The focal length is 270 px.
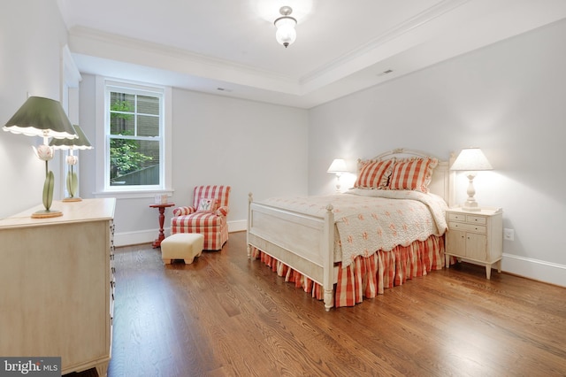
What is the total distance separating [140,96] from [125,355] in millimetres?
3851

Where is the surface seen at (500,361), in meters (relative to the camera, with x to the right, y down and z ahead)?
(1.25, 0.99, 1.56)

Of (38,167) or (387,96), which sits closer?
(38,167)

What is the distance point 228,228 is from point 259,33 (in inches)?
122

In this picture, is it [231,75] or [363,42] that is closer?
[363,42]

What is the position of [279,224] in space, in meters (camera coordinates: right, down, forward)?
(-0.03, 0.37, 2.83)

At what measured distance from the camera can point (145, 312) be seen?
212 centimetres

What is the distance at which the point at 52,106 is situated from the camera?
1.41m

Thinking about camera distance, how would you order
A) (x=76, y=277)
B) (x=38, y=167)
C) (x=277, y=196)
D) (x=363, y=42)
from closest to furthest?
(x=76, y=277)
(x=38, y=167)
(x=363, y=42)
(x=277, y=196)

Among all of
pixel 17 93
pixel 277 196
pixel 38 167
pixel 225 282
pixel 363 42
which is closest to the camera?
pixel 17 93

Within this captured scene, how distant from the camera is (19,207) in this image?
1.65m

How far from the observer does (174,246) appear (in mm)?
3188

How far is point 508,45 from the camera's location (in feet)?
9.43

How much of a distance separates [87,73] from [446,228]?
16.5ft

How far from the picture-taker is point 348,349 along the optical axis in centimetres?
168

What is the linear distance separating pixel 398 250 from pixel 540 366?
50.3 inches

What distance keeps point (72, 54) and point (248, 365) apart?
3.77m

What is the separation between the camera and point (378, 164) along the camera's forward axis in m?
3.98

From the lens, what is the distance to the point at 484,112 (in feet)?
10.1

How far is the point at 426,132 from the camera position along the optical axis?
366cm

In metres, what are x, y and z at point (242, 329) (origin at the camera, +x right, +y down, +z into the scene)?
(-0.28, 0.98, 1.88)

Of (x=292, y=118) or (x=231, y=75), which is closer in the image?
(x=231, y=75)

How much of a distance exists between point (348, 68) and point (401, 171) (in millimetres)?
1630
